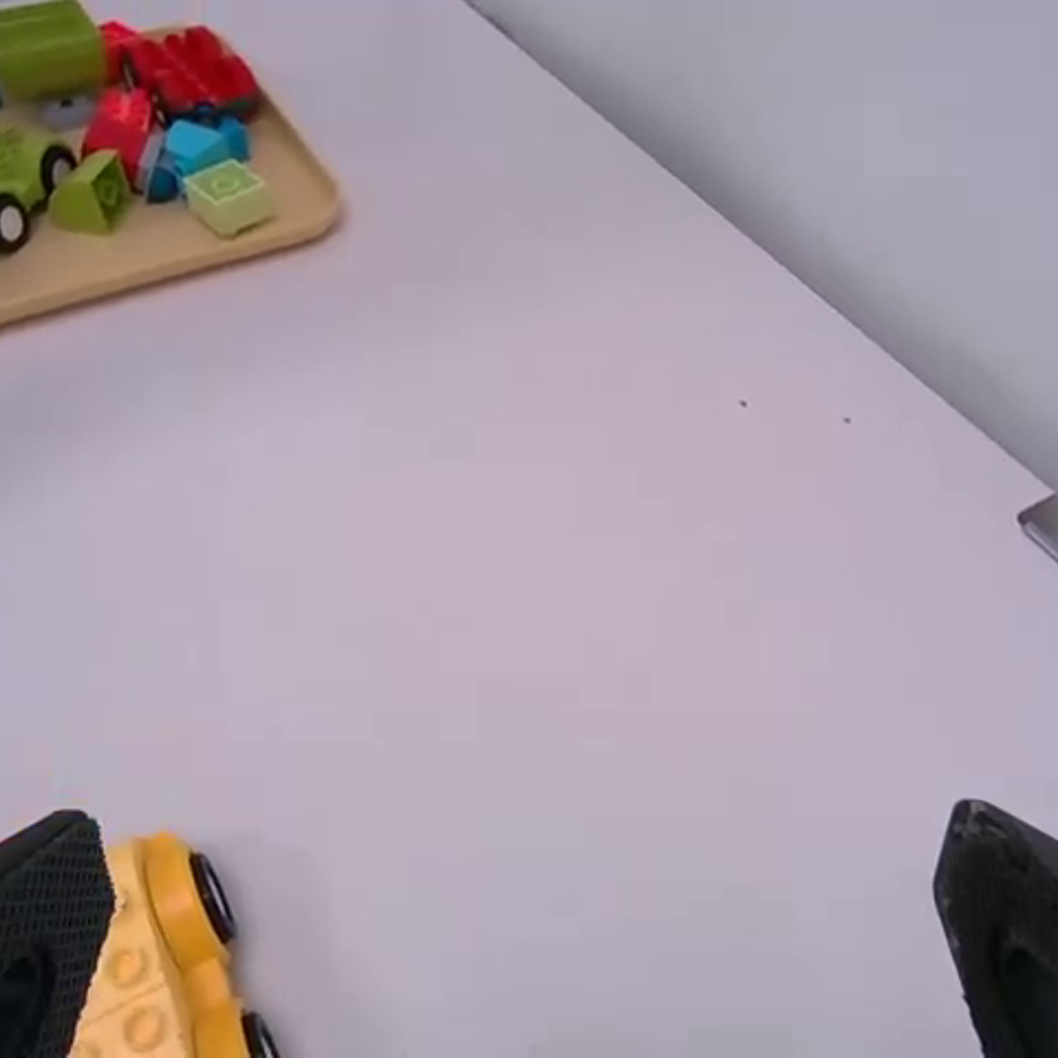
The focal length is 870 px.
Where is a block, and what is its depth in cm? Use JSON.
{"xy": [230, 197], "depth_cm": 44.9}
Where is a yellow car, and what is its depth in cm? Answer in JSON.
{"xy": [162, 1001], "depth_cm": 21.1}
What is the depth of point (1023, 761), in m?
0.300
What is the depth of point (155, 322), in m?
0.423
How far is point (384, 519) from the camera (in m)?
0.354
